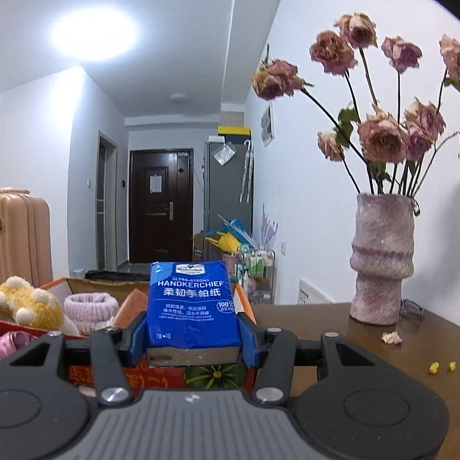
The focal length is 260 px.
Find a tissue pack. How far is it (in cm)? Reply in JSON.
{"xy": [191, 321], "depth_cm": 12.8}
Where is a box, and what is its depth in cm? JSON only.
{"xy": [142, 376], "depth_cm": 23.2}
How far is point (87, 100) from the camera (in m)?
2.656
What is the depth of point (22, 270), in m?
0.429
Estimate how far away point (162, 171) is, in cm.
455.3
